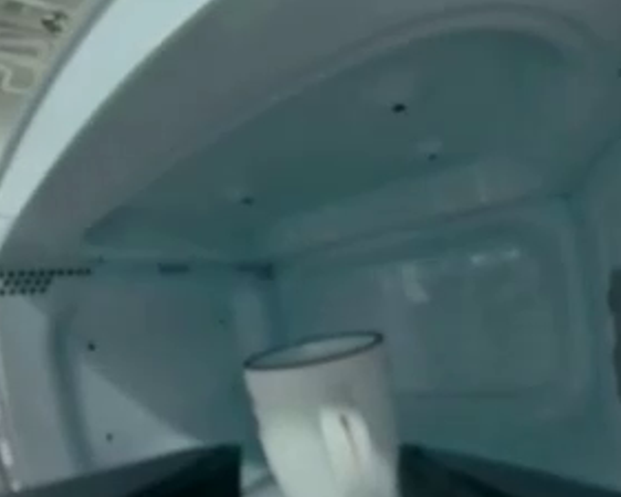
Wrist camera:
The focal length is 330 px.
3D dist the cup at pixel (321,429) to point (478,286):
7.2 inches
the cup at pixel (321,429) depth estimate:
4.8 inches
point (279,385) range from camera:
5.3 inches
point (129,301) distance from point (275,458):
5.9 inches
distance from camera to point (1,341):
5.3 inches
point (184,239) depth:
9.3 inches
